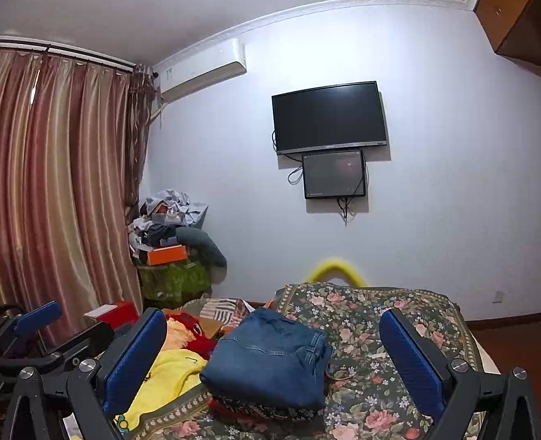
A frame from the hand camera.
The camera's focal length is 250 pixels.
camera to pixel (298, 77) distance pls
[m] Leave out the unit. -> 1.56
Which one is closer up, pixel (364, 164) or pixel (329, 402)? -> pixel (329, 402)
Is pixel (343, 238) less than 2.8 m away from where the picture was taken? True or false? -> true
If I'm looking through this camera, how far away is pixel (287, 364) in m? Leave out the unit. -> 0.42
What distance is pixel (256, 412) from the camera at in m? Leave out the unit. -> 0.39
